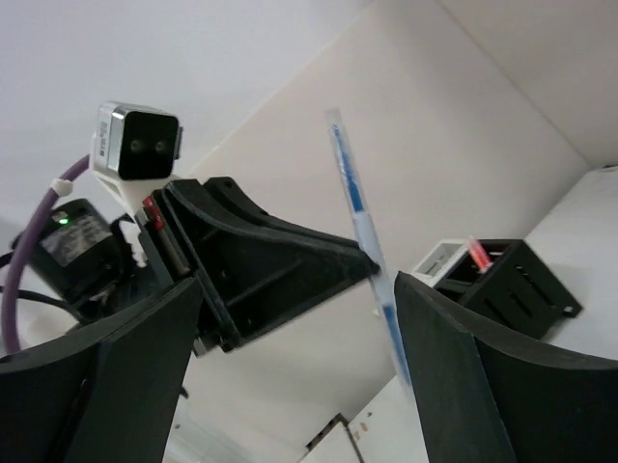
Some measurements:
Prompt: Tool tip moves 0.1m along its heading. Still short of the slatted black organiser box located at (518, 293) afterwards?
Response: Yes

Prompt: From the jaws, how far left or right is the slatted black organiser box (m)?
Response: Right 0.273m

